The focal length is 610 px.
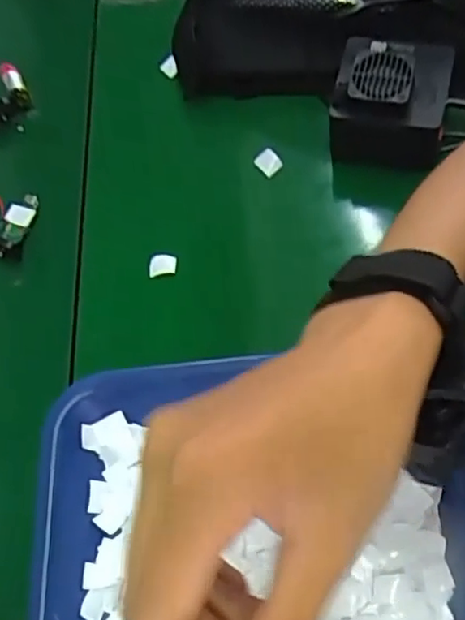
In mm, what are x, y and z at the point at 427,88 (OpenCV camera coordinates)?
(134, -148, 422)

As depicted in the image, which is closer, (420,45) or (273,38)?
(420,45)

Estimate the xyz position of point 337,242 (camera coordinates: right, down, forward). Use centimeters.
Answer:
(10.9, -6.7, 62.4)

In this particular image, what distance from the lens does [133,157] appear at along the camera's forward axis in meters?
0.55

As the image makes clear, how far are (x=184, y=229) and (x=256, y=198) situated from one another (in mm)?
79

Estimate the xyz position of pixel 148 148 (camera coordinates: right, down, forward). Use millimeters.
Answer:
(-65, -130, 541)

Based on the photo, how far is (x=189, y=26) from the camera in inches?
19.06

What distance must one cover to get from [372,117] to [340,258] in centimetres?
23.6

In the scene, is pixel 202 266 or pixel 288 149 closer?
pixel 288 149

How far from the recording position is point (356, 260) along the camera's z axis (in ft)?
0.82

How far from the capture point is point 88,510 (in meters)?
0.37

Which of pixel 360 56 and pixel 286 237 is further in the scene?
pixel 286 237

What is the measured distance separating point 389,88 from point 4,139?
0.32 metres

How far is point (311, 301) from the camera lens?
675 millimetres

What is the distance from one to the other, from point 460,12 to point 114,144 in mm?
284

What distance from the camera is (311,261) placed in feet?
2.11

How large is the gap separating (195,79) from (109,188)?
0.436 feet

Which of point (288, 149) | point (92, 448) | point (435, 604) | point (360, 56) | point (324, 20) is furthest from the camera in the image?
point (288, 149)

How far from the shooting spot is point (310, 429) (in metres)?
0.17

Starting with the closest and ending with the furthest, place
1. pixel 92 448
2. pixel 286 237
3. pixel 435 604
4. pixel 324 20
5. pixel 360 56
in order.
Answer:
1. pixel 435 604
2. pixel 92 448
3. pixel 360 56
4. pixel 324 20
5. pixel 286 237

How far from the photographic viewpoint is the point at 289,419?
0.17 meters

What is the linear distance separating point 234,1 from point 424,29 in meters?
0.14

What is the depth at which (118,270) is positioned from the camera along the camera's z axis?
650mm
